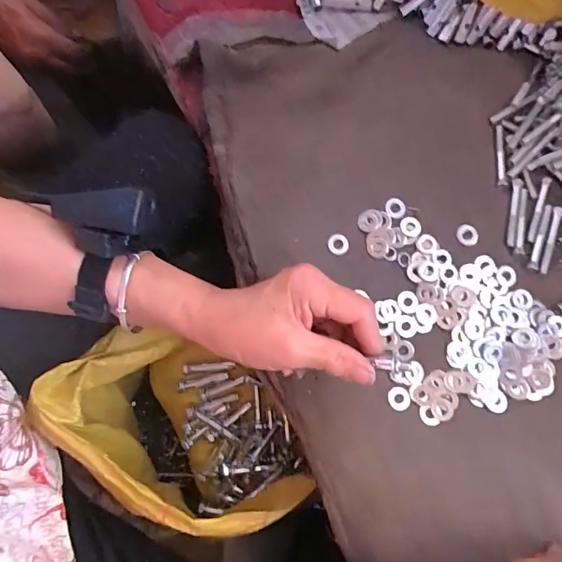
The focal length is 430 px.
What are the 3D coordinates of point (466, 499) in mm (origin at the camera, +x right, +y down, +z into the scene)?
(135, 159, 315)

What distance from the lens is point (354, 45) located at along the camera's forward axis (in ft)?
1.261

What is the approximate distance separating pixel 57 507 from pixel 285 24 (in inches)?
17.69

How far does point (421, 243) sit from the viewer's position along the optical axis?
0.357 metres

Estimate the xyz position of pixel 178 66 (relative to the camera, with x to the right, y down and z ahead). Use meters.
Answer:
(-0.090, -0.187, 0.378)

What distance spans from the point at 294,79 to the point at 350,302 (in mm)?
210

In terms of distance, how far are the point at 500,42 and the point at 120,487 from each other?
1.623ft

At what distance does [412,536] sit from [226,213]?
0.928 ft

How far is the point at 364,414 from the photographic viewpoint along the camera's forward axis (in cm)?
34.1

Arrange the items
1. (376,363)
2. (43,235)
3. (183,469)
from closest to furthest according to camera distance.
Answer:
(376,363) → (43,235) → (183,469)

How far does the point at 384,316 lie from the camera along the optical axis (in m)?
0.347

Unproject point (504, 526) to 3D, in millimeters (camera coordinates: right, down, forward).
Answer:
(158, 173, 305)

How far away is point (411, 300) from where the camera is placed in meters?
0.348

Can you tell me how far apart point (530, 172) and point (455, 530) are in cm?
29.0

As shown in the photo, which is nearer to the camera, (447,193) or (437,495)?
(437,495)

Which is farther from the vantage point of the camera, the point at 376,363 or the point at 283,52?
the point at 283,52

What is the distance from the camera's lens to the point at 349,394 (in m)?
0.345

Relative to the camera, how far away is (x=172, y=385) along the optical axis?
46.8cm

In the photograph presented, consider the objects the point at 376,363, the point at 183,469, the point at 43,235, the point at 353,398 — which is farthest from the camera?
the point at 183,469

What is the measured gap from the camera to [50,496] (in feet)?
1.090

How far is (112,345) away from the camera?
0.433 metres

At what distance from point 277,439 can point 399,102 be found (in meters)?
0.348

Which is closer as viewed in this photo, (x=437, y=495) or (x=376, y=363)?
(x=376, y=363)
